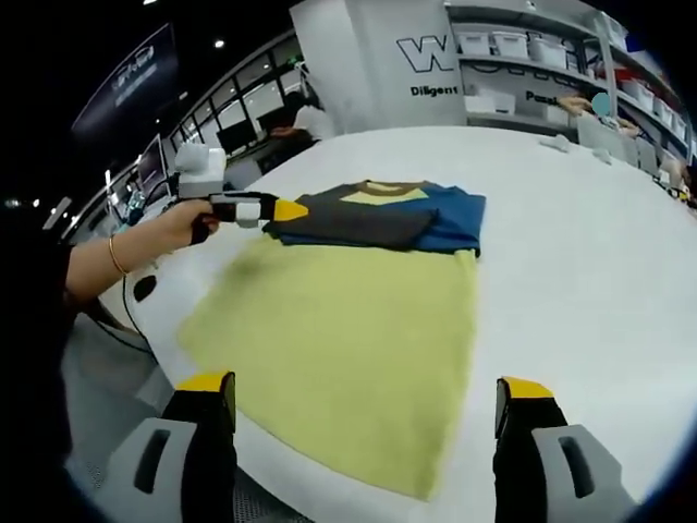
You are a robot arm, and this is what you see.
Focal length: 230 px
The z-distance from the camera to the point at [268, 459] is 5 in.
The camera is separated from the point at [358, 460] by 5 in.
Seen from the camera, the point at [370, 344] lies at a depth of 8 in.
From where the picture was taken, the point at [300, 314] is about 9 in away.
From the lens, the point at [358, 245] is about 12 in away.
